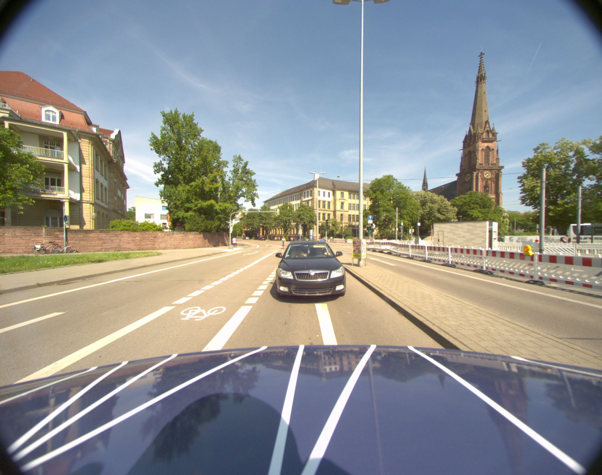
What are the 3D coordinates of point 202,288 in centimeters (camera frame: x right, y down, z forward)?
(-342, 166, 721)

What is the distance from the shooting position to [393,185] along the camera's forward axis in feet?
204

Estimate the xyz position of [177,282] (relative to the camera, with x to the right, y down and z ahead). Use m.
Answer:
(-4.88, 1.68, 8.30)

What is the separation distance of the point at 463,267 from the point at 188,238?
2922 centimetres

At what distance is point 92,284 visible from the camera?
27.0 ft

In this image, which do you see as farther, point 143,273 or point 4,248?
point 4,248

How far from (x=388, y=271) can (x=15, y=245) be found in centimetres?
2827

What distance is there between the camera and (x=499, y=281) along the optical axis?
27.3 ft

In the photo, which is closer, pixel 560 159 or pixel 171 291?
pixel 171 291

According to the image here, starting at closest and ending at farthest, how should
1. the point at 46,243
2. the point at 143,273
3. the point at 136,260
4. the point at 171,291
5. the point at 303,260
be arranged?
the point at 303,260 → the point at 171,291 → the point at 143,273 → the point at 136,260 → the point at 46,243

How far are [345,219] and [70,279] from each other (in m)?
76.4

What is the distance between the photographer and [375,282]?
700 cm

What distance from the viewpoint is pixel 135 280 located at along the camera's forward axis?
9010 mm

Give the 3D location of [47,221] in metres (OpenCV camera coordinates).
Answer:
(-32.41, -2.31, 26.91)

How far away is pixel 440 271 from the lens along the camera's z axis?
34.3ft

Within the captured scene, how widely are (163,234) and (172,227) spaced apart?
35.0m

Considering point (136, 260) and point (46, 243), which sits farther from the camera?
point (46, 243)

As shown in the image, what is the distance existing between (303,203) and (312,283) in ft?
217

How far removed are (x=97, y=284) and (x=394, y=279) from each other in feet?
37.0

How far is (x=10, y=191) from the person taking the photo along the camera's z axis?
17.5 metres

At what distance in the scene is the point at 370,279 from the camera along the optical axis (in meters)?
7.43

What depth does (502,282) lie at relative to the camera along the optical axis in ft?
26.5

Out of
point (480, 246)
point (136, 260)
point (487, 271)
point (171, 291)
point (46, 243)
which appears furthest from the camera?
point (46, 243)
